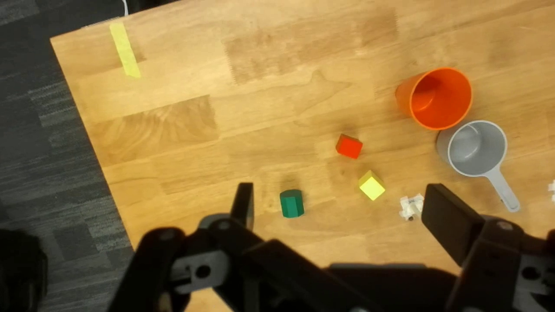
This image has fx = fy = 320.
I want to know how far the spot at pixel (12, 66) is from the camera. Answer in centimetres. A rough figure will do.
about 125 centimetres

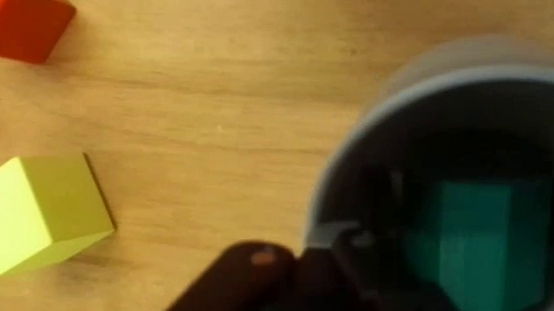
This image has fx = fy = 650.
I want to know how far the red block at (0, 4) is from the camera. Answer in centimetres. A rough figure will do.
about 24 centimetres

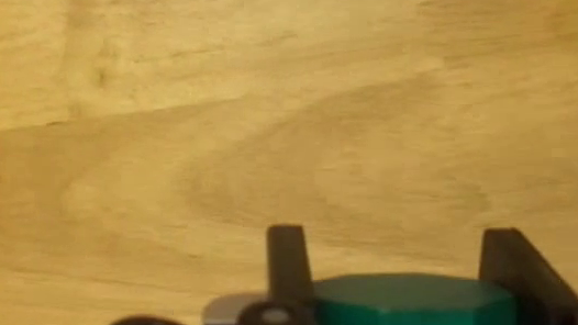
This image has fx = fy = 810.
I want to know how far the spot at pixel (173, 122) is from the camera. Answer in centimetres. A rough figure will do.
about 28 centimetres

